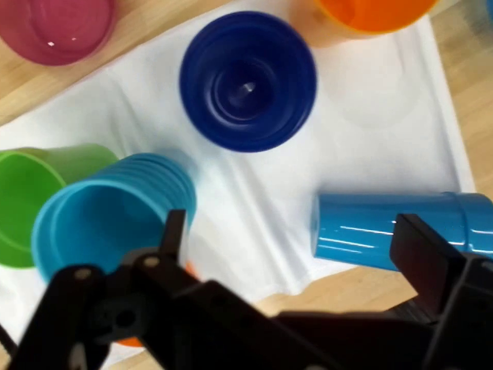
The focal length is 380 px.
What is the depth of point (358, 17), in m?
0.366
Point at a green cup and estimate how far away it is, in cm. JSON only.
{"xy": [14, 178], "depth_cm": 31.3}
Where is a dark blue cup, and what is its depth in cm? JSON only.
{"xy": [249, 70], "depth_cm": 37.5}
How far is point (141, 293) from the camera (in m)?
0.108
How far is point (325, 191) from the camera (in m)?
0.410
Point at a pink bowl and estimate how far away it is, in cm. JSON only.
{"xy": [55, 31], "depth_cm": 38.7}
